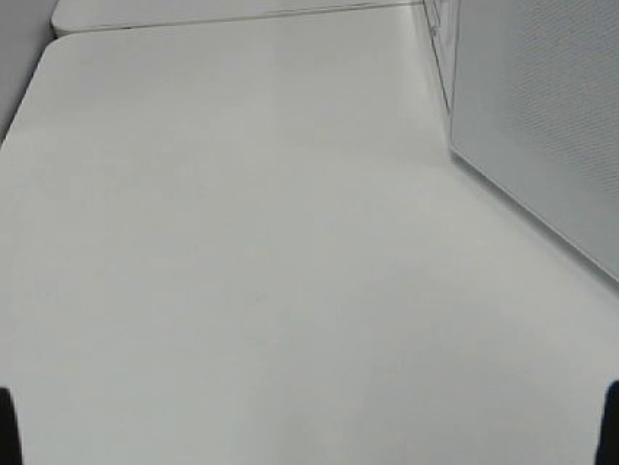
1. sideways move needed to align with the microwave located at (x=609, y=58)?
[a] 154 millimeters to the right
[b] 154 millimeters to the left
[a] 154 millimeters to the right
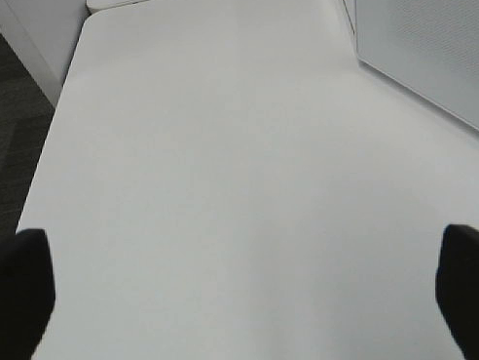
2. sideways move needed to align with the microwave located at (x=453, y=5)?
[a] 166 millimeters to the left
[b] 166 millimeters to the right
[b] 166 millimeters to the right
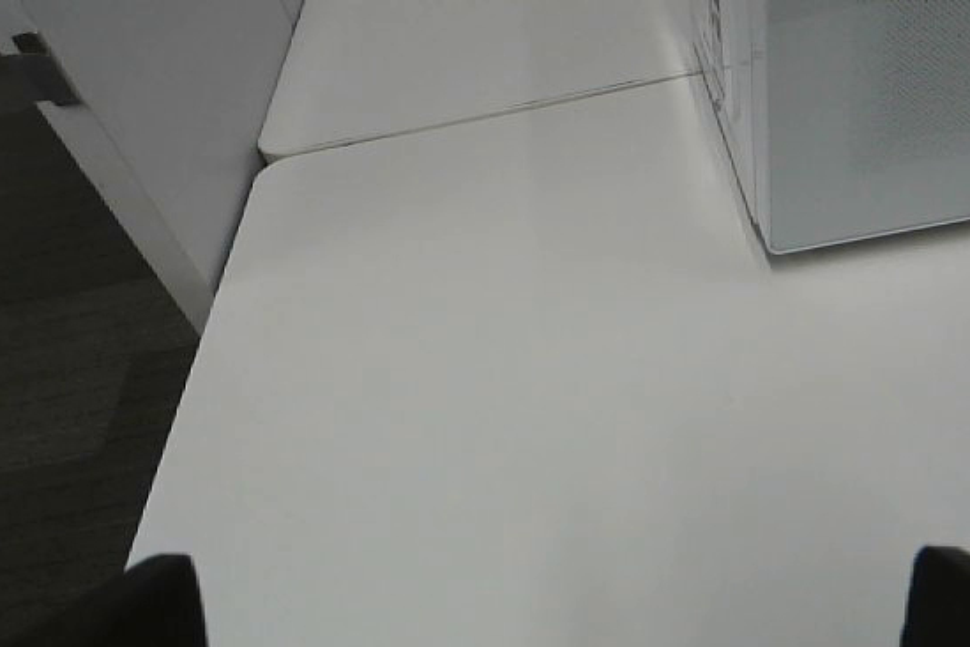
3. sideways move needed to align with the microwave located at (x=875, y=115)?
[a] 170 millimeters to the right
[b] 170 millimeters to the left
[a] 170 millimeters to the right
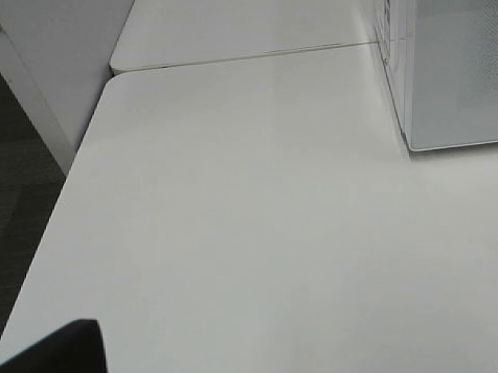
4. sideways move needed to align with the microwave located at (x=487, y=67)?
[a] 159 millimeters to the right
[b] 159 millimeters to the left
[a] 159 millimeters to the right
